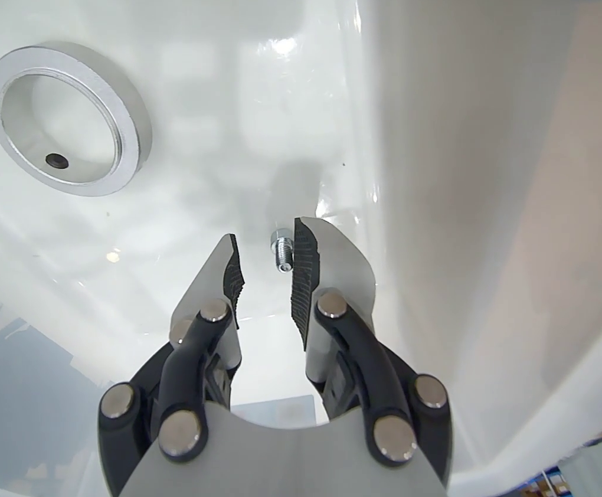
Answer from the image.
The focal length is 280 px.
Quick one: depth of the spot at pixel (241, 167)? Round it.
About 4 inches.
Report the depth value at the spot at pixel (143, 140). Round it.
About 4 inches.
I'm trying to figure out if the spot at pixel (182, 139) or the spot at pixel (436, 87) is closer to the camera. Which?
The spot at pixel (436, 87).
distance from the spot at pixel (241, 167) to the spot at pixel (436, 87)? Round it.
About 3 inches.
What is the depth value of the spot at pixel (252, 267)? Round it.
About 6 inches.
